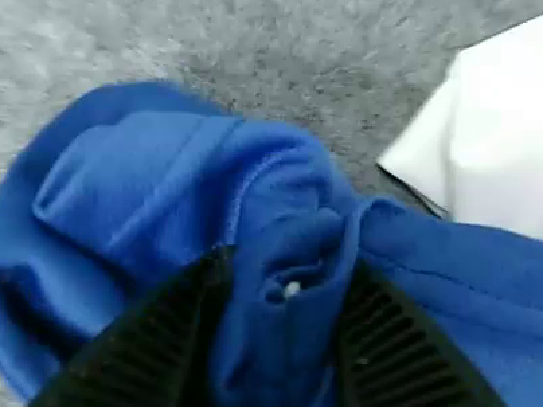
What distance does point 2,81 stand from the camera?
0.170m

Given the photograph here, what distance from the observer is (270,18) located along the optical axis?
0.158m

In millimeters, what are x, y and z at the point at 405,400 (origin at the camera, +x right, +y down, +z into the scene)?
(19, 28, 89)

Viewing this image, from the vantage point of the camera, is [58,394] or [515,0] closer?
[58,394]

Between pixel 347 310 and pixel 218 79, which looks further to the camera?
pixel 218 79

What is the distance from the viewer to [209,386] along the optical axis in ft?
0.367

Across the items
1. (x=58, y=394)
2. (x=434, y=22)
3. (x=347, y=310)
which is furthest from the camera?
(x=434, y=22)

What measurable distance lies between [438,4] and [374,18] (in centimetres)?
1.7

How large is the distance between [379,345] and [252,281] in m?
0.029

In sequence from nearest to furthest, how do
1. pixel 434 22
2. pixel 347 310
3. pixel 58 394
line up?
pixel 58 394
pixel 347 310
pixel 434 22

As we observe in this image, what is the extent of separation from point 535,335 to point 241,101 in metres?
0.095

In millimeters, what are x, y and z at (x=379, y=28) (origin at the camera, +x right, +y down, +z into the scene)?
(28, -46, 157)

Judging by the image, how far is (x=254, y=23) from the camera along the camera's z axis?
6.26 inches

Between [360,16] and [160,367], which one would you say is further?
[360,16]

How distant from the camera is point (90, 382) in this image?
3.61 inches

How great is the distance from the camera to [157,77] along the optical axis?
16.6 cm

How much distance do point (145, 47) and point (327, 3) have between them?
0.049 m

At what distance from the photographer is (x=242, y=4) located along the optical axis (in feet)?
0.516

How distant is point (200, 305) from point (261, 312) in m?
0.011

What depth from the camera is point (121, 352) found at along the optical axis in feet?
0.322

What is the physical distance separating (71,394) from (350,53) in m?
0.109

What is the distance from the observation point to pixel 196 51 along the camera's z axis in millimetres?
162

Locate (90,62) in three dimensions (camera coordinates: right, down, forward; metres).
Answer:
(-0.048, -0.037, 0.162)
